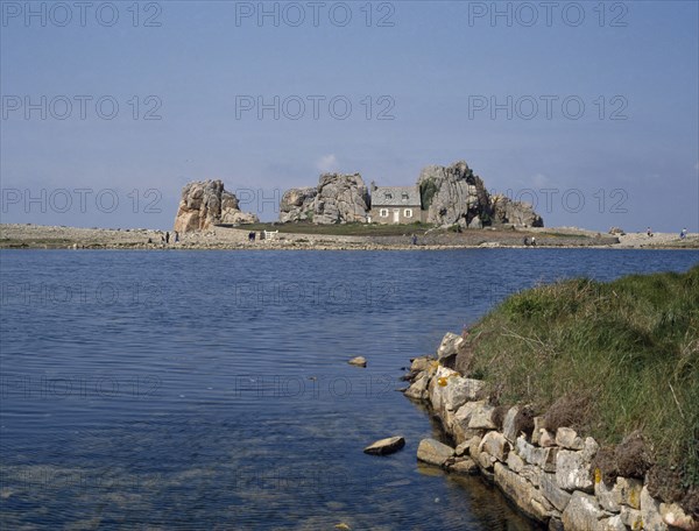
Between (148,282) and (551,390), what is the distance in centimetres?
5436

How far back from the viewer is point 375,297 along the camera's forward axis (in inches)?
2012

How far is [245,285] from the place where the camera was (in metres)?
61.7

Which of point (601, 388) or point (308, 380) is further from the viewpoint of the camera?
point (308, 380)

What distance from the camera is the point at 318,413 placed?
20.0m

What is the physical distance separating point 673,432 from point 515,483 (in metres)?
3.86

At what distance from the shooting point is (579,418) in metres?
12.9

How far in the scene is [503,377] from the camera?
16.3 metres

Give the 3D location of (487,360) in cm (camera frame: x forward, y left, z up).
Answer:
(1834, -298, -205)

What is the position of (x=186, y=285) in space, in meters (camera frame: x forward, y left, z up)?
(62.00, 11.87, -1.49)

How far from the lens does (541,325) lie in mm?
18891

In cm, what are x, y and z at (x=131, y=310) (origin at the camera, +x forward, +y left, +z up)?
(4394, 1130, -232)

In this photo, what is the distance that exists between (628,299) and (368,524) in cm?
1134

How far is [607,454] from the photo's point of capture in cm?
1148

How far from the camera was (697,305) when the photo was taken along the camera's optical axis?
20.1 m

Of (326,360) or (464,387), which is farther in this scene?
(326,360)

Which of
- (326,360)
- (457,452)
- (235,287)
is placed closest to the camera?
(457,452)

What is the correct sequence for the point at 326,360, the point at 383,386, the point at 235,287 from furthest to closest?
the point at 235,287 > the point at 326,360 > the point at 383,386

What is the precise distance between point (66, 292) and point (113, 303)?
8.43m

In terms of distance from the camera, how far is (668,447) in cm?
1073

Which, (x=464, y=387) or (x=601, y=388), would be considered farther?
(x=464, y=387)

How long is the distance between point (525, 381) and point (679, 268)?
61.5 meters

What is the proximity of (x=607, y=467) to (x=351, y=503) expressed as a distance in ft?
14.6
